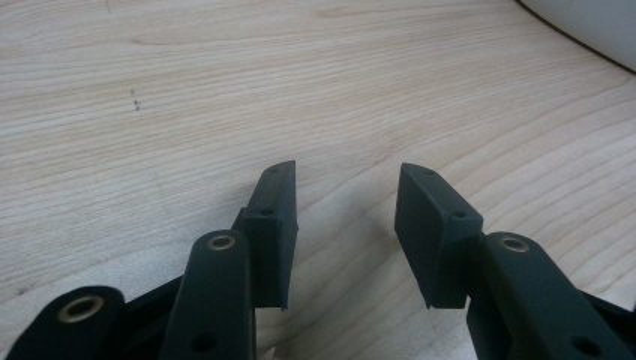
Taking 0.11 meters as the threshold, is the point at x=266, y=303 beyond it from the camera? no
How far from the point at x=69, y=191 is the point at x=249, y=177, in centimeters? 5.9 centimeters
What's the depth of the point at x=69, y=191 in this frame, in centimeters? 10.8 centimeters
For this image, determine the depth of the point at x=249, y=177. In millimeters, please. 119 millimeters
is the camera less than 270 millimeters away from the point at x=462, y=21 yes
